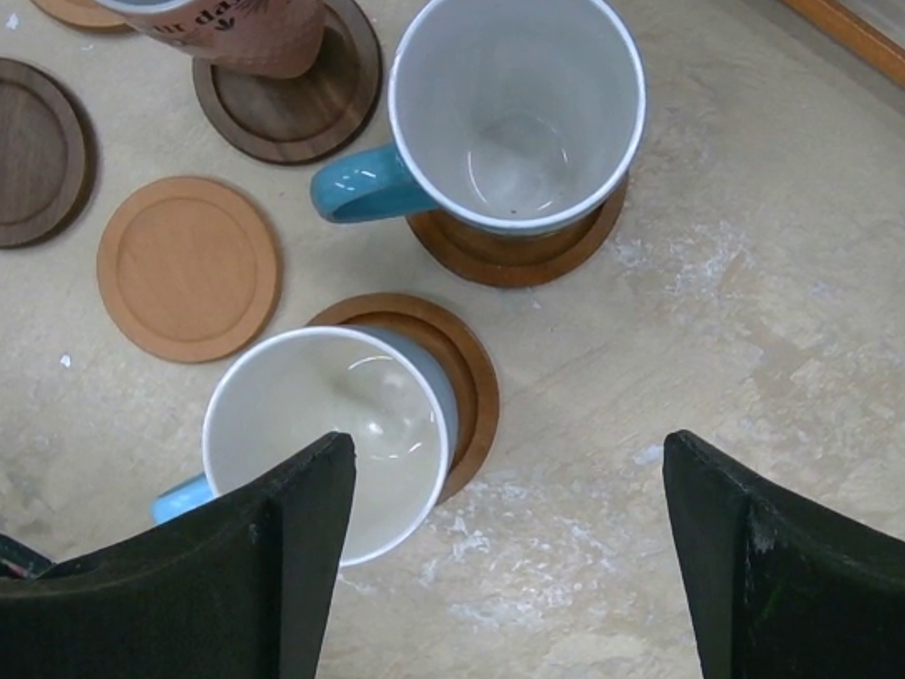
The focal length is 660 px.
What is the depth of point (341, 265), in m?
0.32
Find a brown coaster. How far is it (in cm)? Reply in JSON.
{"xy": [286, 122], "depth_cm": 31.1}
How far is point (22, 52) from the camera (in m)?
0.31
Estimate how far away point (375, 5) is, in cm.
31.1
